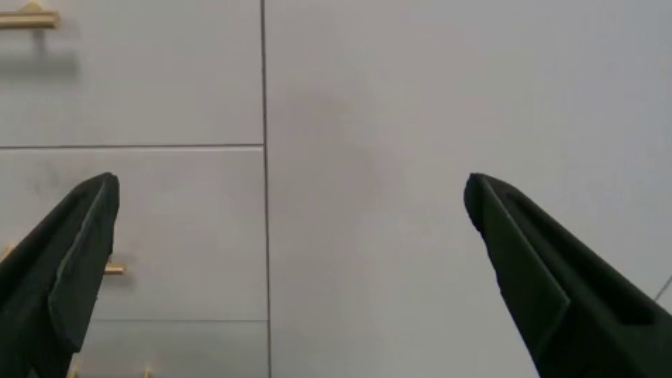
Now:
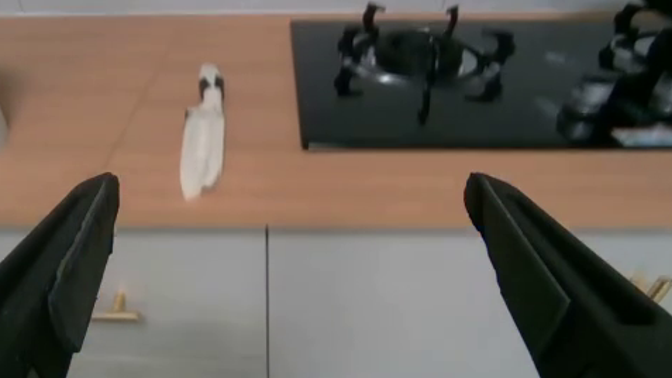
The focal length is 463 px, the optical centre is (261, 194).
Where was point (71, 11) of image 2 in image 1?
out of view
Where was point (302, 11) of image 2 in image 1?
out of view
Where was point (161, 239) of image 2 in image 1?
out of view
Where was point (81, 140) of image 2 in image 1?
out of view
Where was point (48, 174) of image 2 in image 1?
out of view
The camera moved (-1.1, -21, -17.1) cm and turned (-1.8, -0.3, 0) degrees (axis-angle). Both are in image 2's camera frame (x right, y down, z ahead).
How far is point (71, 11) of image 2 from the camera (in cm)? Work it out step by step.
In image 1: out of view, so can't triangulate
Estimated depth ≈ 83.4 cm
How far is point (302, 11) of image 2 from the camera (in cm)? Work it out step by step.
In image 1: out of view, so can't triangulate
Estimated depth ≈ 85.4 cm
